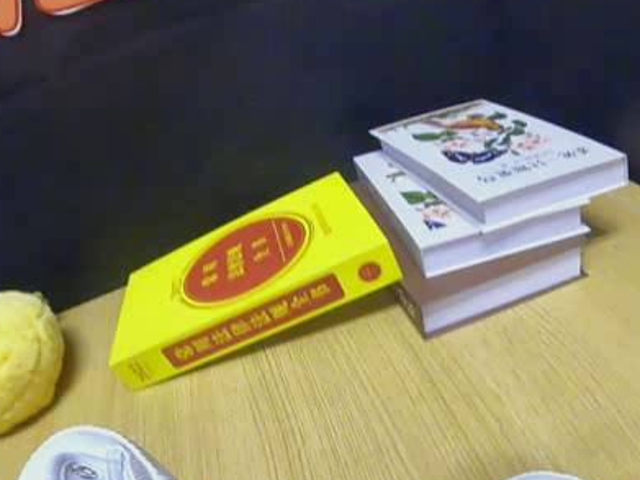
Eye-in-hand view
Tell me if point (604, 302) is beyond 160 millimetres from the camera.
yes
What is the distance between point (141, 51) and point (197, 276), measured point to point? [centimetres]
I'd say 33.9 centimetres.
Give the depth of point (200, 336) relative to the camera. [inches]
Maybe 16.5 inches.
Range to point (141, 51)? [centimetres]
The depth is 59.8 centimetres.
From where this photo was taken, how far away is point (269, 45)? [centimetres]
The camera is 62.8 centimetres from point (269, 45).
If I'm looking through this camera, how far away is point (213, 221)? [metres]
Maybe 0.704 metres.
